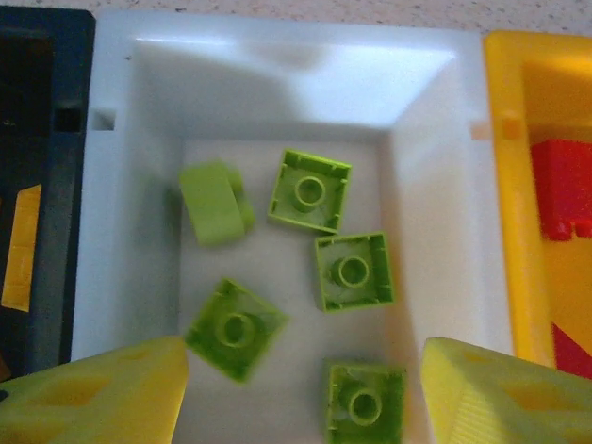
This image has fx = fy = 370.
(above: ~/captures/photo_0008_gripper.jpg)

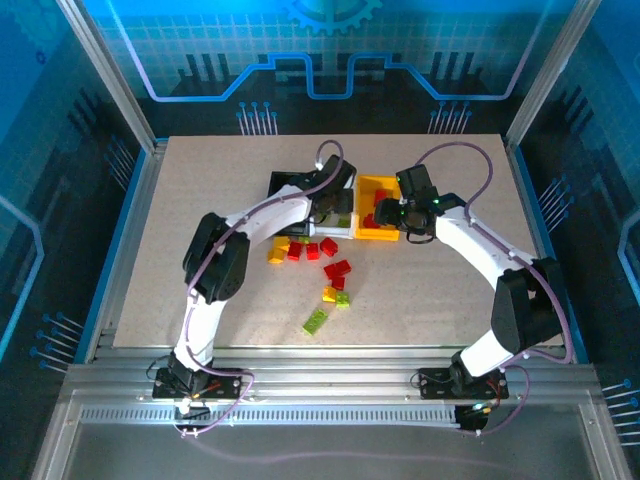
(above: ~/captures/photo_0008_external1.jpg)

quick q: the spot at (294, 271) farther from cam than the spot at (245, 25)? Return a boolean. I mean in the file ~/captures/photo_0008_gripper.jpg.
true
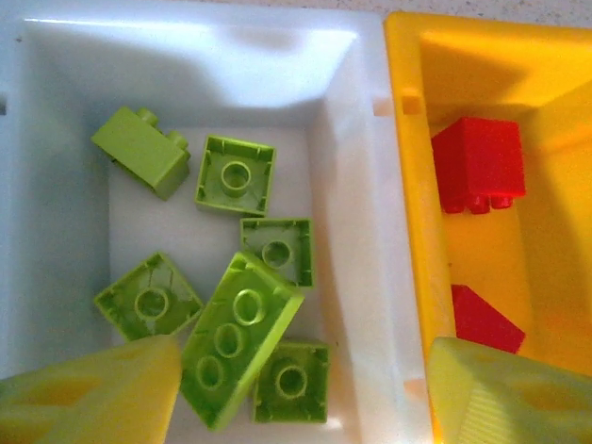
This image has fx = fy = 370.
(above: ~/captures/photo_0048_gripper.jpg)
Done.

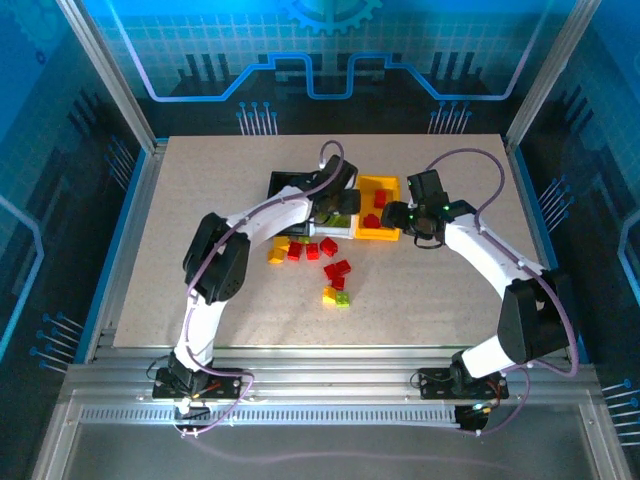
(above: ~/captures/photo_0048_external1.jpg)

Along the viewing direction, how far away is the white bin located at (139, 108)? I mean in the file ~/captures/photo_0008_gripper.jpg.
The white bin located at (139, 108) sits about 118 millimeters away.
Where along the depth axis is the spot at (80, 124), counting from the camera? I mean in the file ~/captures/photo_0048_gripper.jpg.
Depth: 141 millimeters.
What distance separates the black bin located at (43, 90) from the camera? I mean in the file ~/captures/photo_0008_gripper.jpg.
The depth is 131 millimeters.
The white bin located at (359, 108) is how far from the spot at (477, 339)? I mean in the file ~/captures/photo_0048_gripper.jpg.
The distance is about 114 millimeters.
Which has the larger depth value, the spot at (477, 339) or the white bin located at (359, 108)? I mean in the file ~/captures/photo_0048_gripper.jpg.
The farther one is the spot at (477, 339).
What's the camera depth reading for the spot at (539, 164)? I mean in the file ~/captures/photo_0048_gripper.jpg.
Depth: 194 millimeters.
